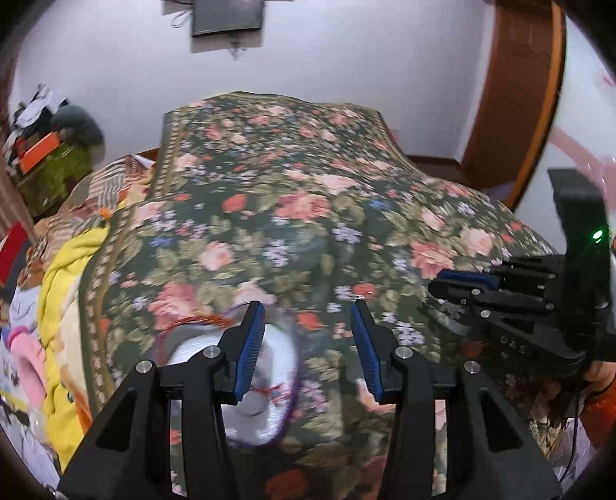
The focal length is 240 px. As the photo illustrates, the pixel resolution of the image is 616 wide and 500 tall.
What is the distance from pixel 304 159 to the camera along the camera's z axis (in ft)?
1.353

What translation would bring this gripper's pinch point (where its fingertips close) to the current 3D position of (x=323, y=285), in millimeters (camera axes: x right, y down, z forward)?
(14, -1, 82)

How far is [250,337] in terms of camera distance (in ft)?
0.295

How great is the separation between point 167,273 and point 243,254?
0.080 meters

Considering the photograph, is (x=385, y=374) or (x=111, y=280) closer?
(x=385, y=374)

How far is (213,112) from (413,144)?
5.768 ft

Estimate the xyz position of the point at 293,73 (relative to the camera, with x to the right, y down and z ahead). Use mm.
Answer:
(-92, -1072, 1161)

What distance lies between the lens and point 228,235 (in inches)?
9.21

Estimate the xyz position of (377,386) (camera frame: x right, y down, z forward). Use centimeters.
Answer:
(2.3, 4.6, 6.7)

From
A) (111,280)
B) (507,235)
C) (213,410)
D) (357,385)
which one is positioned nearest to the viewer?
(213,410)

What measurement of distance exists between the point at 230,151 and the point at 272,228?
39.9cm

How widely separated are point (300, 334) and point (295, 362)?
0.146 ft

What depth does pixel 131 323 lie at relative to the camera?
0.520 ft

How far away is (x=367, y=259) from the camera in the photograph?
236 mm

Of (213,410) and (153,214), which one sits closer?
(213,410)

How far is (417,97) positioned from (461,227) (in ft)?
5.788

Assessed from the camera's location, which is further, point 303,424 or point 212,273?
point 212,273

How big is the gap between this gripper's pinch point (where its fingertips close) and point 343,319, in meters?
0.074

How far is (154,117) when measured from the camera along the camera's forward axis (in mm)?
1073

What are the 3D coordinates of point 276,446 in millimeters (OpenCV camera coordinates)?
(-21, 130, 113)

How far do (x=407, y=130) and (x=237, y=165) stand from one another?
169.3cm

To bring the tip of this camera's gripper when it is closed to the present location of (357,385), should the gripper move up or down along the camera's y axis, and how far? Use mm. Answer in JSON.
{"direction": "down", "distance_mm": 68}

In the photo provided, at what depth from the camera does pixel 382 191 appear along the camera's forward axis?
11.69 inches

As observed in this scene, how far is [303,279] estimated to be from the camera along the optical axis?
210 millimetres

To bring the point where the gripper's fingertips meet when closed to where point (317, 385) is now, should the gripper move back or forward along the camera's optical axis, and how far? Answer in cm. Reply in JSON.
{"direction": "forward", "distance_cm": 2.2}

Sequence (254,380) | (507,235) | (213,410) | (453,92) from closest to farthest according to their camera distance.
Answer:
(213,410), (254,380), (507,235), (453,92)

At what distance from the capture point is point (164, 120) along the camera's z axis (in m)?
0.493
